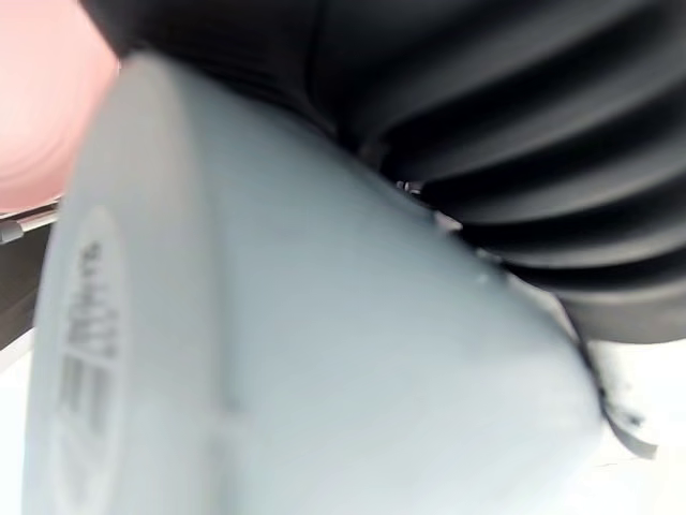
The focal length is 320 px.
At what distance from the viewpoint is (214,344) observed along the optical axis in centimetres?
4.8

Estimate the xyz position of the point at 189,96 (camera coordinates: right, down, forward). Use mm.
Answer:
(-27, -28, 53)

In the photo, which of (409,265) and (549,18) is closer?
(549,18)

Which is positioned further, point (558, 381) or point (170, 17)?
point (558, 381)

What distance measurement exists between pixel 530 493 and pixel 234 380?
0.071 meters

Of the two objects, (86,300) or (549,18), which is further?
(86,300)

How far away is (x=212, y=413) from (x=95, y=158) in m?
0.058

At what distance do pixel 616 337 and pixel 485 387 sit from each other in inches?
1.31

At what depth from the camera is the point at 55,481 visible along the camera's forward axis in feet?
0.218

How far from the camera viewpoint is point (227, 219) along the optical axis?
5.0cm

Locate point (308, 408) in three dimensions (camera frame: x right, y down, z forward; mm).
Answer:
(-7, 23, 53)

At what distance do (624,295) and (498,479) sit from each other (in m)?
0.044

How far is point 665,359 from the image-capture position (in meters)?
0.070

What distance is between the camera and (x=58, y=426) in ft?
0.221

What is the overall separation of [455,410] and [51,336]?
8.8cm

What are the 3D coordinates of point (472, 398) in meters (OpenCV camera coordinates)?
(0.023, 0.025, 0.062)

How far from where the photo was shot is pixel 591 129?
4.9 cm

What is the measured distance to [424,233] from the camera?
0.062 meters

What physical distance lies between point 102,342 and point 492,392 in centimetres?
7.6

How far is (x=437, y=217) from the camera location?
0.067 metres

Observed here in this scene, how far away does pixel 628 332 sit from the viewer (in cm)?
6.8
